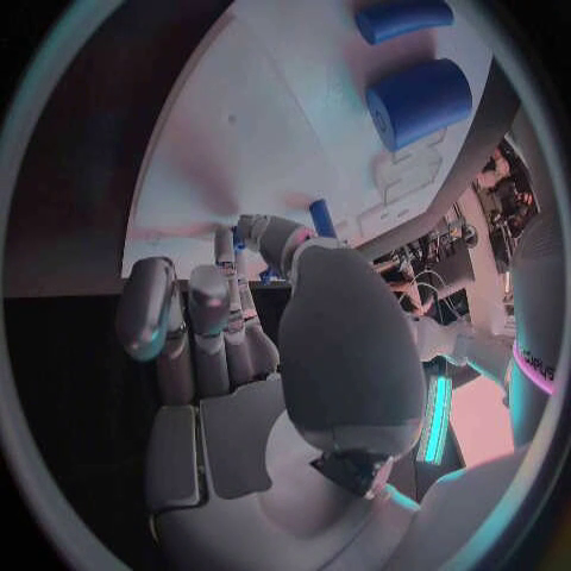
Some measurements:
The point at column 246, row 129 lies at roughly 6.7 cm from the camera.
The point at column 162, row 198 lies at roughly 8.0 cm from the camera.
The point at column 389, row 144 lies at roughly 6.6 cm from the camera.
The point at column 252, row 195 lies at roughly 11.0 cm from the camera.
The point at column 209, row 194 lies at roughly 9.5 cm from the camera.
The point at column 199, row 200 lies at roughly 9.6 cm from the camera.
